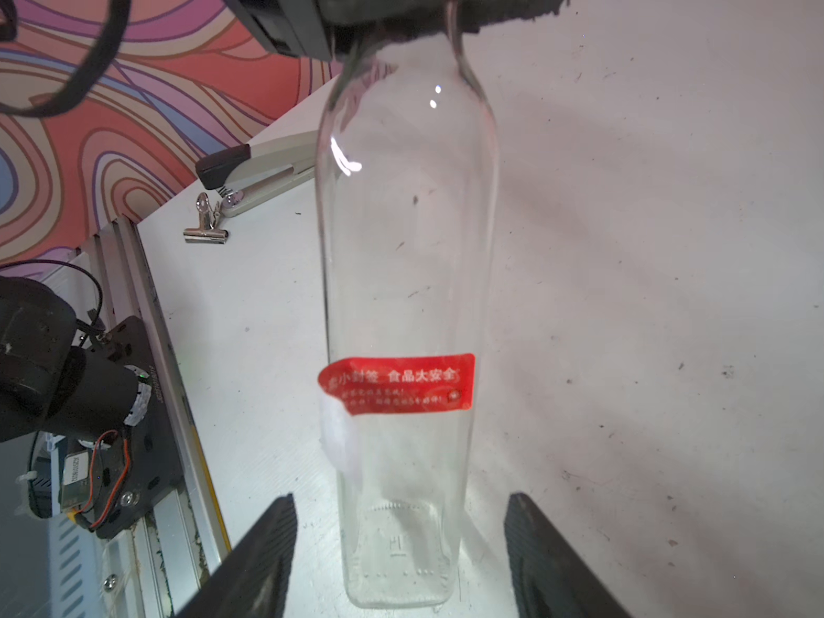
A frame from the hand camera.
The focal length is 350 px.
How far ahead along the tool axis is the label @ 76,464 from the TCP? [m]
0.152 m

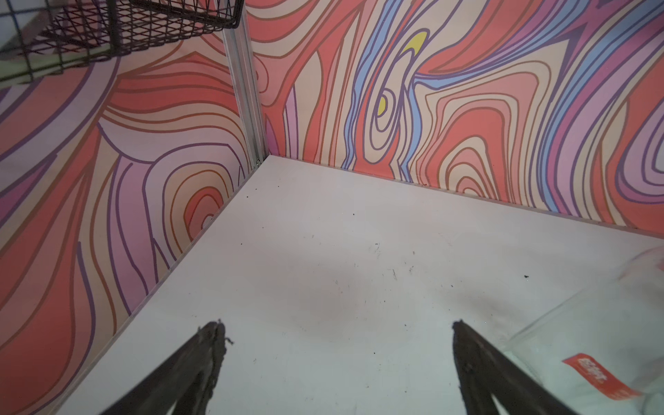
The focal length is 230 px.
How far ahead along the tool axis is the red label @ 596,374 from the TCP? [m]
0.033 m

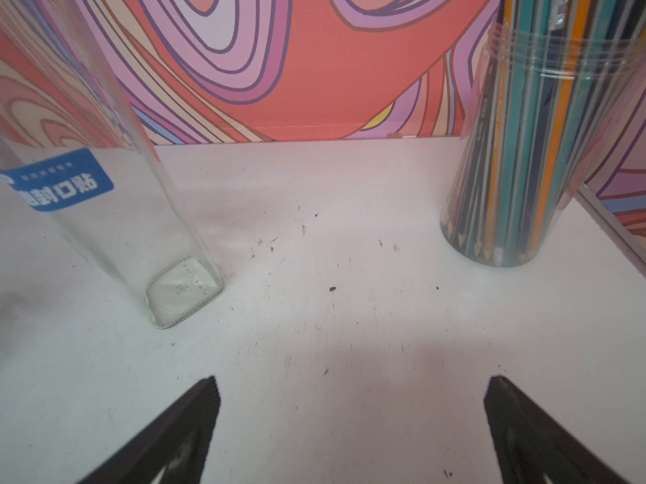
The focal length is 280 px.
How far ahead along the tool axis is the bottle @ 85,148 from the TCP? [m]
0.064 m

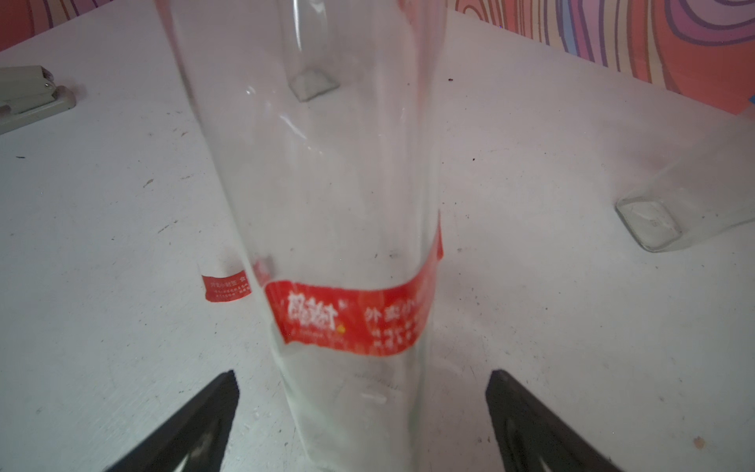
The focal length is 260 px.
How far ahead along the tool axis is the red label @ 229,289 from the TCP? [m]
0.107 m

